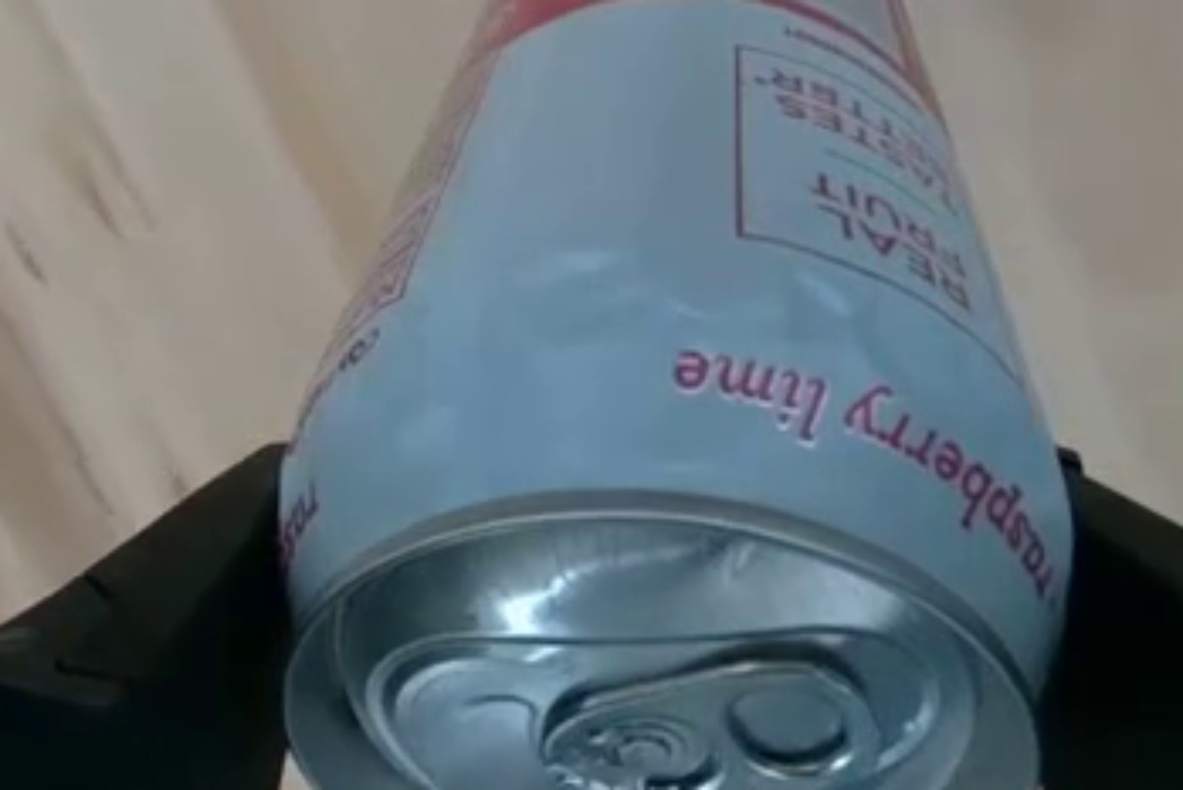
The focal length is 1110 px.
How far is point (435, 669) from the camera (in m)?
0.080
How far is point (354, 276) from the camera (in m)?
0.281
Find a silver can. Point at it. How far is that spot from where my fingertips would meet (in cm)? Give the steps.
Where the fingertips would meet: at (664, 504), depth: about 10.9 cm
Silver can: at (672, 520), depth: about 6.7 cm
Forward = object depth - fingertip depth = 6.7 - 10.9 = -4.2 cm
Right of the fingertips: about -0.4 cm
Down from the fingertips: about -0.6 cm
Straight-line distance = sqrt(forward^2 + right^2 + down^2) = sqrt((-4.2)^2 + (-0.4)^2 + (-0.6)^2) = 4.3 cm
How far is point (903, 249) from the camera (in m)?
0.083
